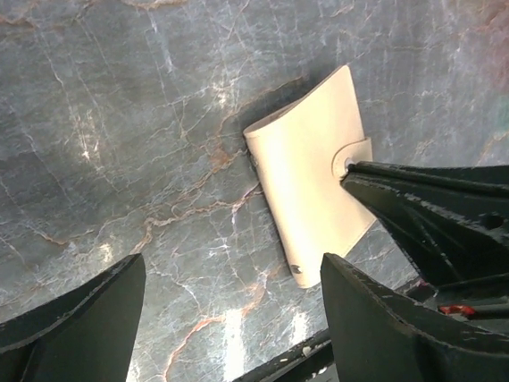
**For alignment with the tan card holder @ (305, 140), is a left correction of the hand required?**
No

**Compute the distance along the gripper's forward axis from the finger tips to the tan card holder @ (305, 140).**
Approximately 78 millimeters

